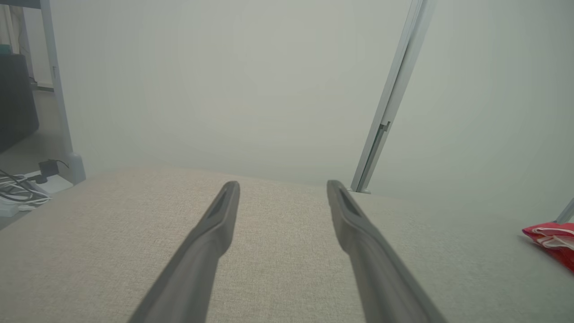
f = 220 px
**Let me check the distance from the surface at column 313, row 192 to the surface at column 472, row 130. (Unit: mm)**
680mm

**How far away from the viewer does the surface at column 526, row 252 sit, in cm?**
39.7cm

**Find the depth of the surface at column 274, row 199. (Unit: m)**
0.414m

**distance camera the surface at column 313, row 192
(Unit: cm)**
46.4cm

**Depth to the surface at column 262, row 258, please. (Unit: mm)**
277mm

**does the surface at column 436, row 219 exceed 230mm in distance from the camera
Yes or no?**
yes

